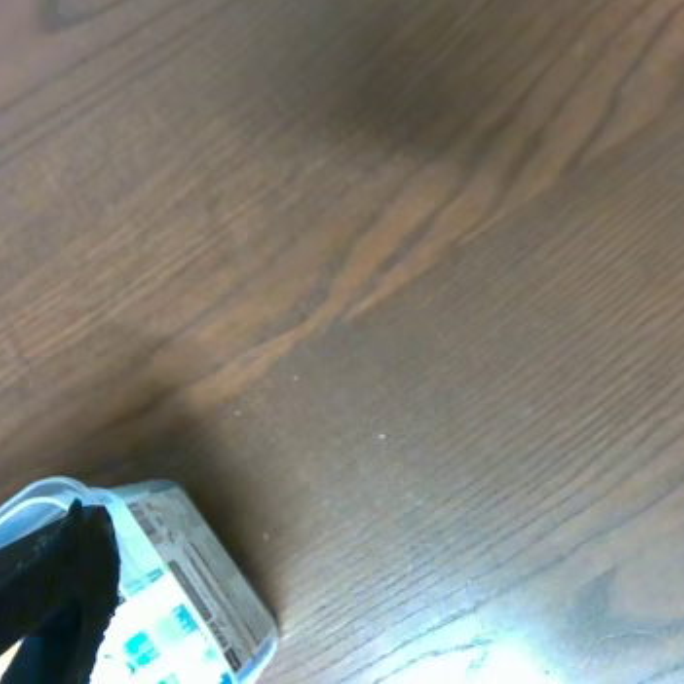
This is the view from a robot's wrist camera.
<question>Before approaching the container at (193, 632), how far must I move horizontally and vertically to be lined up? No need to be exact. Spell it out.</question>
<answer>Ten centimetres to the left and sixteen centimetres down</answer>
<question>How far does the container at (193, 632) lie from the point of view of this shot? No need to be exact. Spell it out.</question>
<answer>Twenty-seven centimetres</answer>
